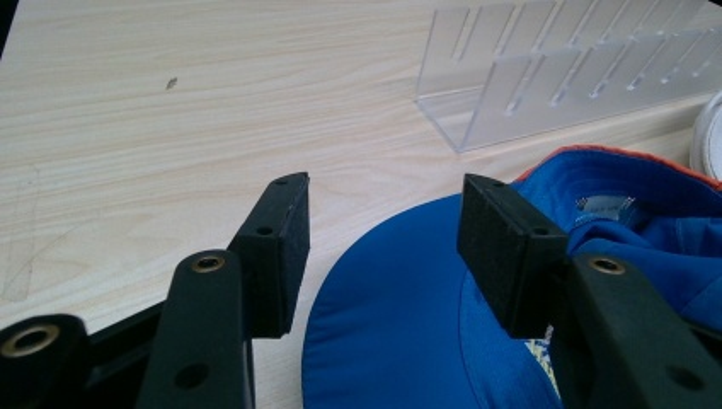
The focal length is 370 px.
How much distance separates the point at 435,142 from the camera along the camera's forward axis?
0.257 metres

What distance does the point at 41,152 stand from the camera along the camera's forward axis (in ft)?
0.711

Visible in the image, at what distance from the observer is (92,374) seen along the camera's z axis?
61 mm

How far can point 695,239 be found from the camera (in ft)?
0.568

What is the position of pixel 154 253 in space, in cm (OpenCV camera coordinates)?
(-10.3, 2.4, 18.2)

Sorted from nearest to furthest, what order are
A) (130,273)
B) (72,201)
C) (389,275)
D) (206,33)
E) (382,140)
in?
1. (389,275)
2. (130,273)
3. (72,201)
4. (382,140)
5. (206,33)

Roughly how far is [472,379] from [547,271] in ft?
0.308

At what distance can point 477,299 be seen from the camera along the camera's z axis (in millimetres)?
164

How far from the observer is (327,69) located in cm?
30.2

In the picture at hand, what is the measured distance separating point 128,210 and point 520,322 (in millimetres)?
198

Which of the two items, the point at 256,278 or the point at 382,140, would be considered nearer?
the point at 256,278

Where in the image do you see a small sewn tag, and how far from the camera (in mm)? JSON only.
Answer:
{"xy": [607, 205], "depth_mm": 212}

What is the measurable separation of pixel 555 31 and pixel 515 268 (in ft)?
0.931

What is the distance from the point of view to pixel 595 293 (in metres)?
0.063

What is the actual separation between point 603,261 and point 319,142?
0.196 metres

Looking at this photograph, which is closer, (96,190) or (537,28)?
(96,190)

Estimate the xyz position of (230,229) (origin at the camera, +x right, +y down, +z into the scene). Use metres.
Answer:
(-0.069, 0.013, 0.196)

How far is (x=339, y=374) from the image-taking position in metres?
0.141
